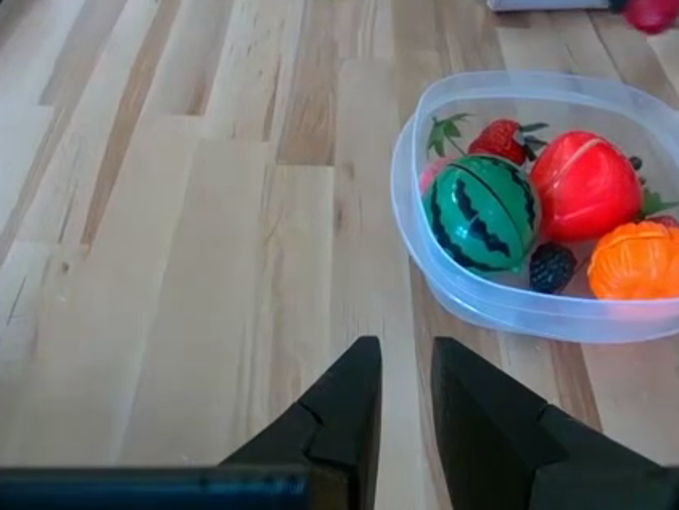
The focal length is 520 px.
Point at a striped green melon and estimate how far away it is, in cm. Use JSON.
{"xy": [480, 201], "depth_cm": 23.5}
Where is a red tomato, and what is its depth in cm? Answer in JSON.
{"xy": [583, 172], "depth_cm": 25.5}
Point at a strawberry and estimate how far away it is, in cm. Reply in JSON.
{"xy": [501, 140], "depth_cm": 29.7}
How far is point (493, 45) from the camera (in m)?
0.422
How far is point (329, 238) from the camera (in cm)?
30.2
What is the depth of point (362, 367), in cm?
8.9
